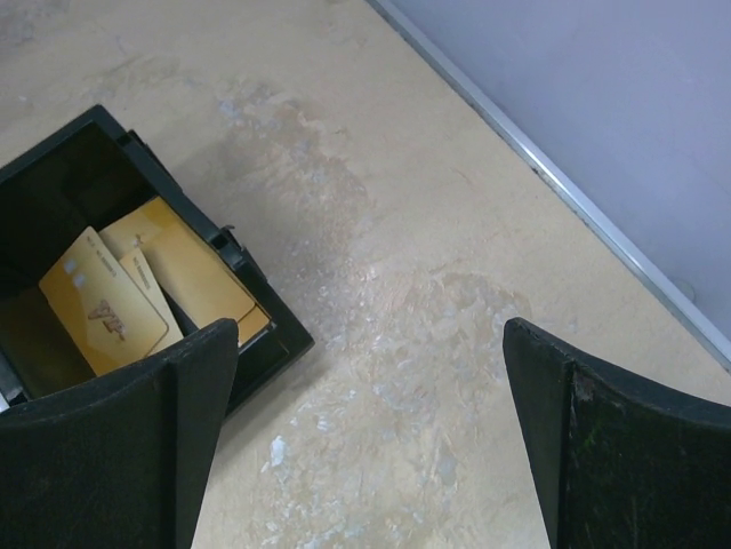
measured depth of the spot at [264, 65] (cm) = 36.6
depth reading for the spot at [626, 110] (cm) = 27.8
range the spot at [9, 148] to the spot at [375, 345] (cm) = 32.7
